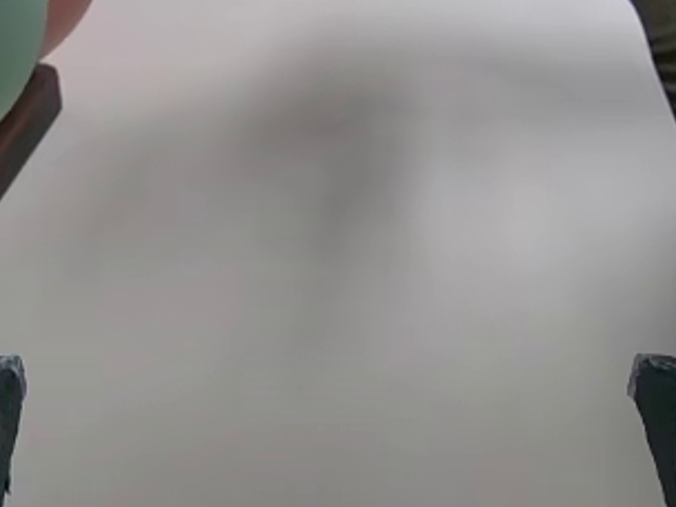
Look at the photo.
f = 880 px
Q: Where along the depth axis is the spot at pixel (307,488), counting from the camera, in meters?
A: I'd estimate 0.245 m.
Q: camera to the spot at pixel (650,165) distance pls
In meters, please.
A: Somewhere near 0.406 m.
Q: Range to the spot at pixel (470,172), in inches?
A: The spot at pixel (470,172) sits about 15.4 in away.
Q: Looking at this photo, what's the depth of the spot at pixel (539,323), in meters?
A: Roughly 0.312 m from the viewpoint.
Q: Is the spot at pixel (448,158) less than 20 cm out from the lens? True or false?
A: false
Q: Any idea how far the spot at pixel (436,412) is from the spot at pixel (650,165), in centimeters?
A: Close to 19.1 cm.
